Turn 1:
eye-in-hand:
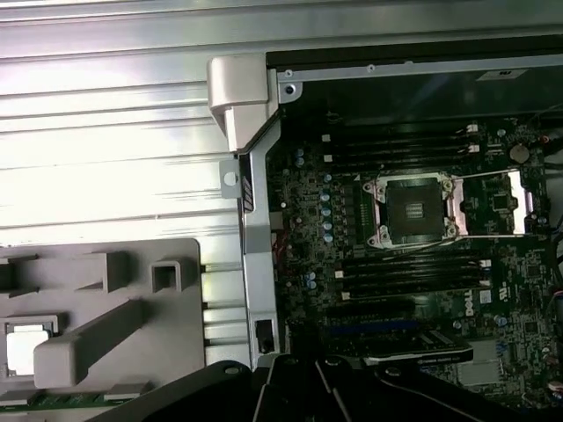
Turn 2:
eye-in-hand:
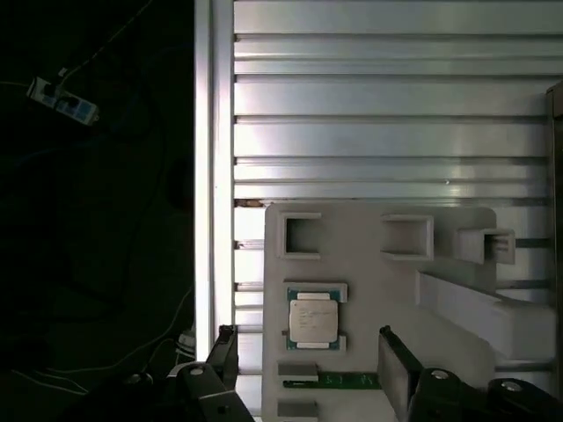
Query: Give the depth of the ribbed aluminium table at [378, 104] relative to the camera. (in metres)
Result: 0.331 m
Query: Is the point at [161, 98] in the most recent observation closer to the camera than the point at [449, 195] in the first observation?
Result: No
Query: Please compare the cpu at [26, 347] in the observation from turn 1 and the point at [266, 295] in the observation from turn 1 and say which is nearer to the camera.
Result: The point at [266, 295] in the observation from turn 1
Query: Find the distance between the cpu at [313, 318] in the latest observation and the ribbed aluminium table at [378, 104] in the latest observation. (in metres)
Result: 0.208 m
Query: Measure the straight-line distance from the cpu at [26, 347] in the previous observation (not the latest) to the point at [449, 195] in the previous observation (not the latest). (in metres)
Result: 0.454 m
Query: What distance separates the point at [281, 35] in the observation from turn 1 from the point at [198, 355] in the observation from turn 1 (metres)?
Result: 0.354 m
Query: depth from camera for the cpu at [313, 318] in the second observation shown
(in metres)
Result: 0.307 m
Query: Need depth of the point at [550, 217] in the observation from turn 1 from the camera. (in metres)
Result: 0.371 m
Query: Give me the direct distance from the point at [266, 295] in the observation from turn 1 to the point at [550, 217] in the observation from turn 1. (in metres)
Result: 0.346 m
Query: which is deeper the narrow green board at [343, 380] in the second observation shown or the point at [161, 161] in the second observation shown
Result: The point at [161, 161] in the second observation shown
